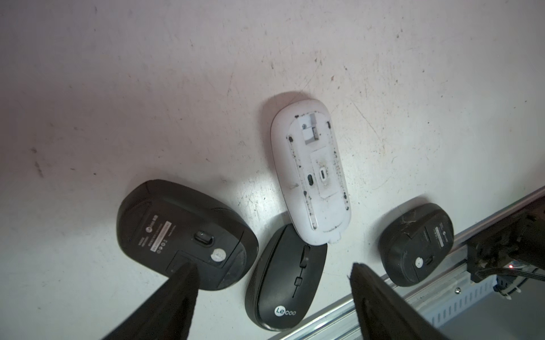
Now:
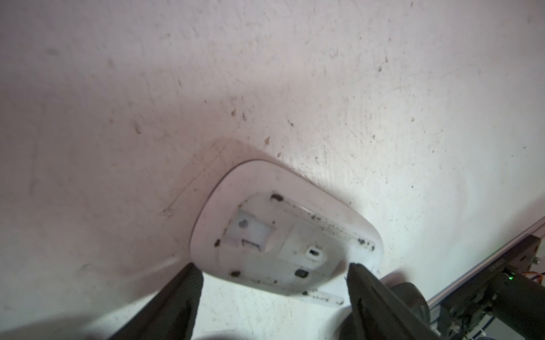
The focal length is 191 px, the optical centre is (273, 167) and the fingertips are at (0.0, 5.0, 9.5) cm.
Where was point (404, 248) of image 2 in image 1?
[426, 175]
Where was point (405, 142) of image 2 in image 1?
[419, 87]
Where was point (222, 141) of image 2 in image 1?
[309, 76]
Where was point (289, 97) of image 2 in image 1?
[345, 52]
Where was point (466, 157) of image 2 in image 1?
[470, 104]
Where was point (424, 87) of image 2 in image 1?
[429, 48]
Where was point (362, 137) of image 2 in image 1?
[389, 80]
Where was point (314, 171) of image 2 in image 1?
[359, 101]
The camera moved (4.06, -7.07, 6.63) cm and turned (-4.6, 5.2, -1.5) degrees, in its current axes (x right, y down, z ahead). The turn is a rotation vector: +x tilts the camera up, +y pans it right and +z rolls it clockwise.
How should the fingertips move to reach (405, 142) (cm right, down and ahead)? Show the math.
Same point in image 1: (419, 87)
Lens distortion: small
Corrected for the turn = (419, 87) rotated by (4.6, -5.2, 1.5) degrees = (400, 78)
Parallax in y = 78 - 142 = -64 px
Pixels from centre = 78 - 167 = -89 px
Depth = (focal length * move down - pixels from centre * move ahead) / parallax = (191 * (-7.07) - (-89) * 6.63) / (-64) = (-1350.37 - (-590.07)) / (-64) = -760.3 / (-64) = 11.9 cm
Right of the camera = (x - centre x) * depth / focal length = (405 - 273) * 11.9 / 191 = 8.2 cm
Down from the camera = (y - centre y) * depth / focal length = (142 - 167) * 11.9 / 191 = -1.6 cm
Offset = (right, down, depth) - fingertips = (8.2, -1.6, 11.9) - (0.0, 5.0, 9.5) = (8.2, -6.6, 2.4) cm
Between the fingers? no
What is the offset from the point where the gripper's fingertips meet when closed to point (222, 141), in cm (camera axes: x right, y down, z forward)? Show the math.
Same point in image 1: (309, 76)
Lens distortion: small, but non-square pixels can throw off triangulation
Depth by eye: about 8.7 cm
Right of the camera = (x - centre x) * depth / focal length = (222 - 273) * 8.7 / 191 = -2.3 cm
Down from the camera = (y - centre y) * depth / focal length = (141 - 167) * 8.7 / 191 = -1.2 cm
Offset = (right, down, depth) - fingertips = (-2.3, -1.2, 8.7) - (0.0, 5.0, 9.5) = (-2.3, -6.2, -0.8) cm
Between the fingers? no
